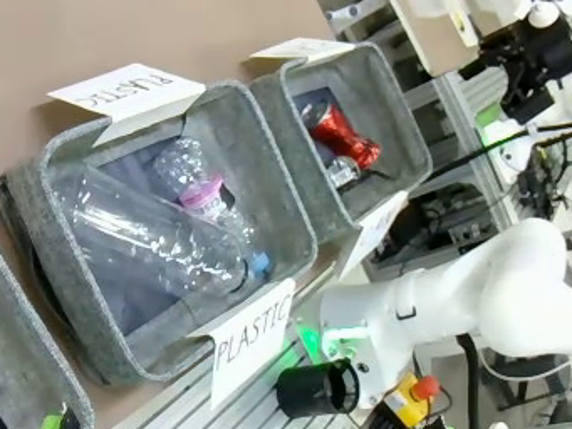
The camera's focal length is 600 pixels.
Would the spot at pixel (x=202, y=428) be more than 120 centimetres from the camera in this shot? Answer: no
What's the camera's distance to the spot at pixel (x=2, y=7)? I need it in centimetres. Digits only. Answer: 51.5
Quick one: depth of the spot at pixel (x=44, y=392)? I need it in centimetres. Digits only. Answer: 40.3
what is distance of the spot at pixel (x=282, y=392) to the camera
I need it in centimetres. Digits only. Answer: 68.0
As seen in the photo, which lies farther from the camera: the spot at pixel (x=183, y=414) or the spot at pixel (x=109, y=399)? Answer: spot at pixel (x=183, y=414)
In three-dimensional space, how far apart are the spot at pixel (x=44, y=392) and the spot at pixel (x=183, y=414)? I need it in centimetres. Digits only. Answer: 20.6
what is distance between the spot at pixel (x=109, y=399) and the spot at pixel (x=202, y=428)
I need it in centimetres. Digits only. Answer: 13.0
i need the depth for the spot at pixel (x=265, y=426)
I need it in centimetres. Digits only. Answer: 65.8
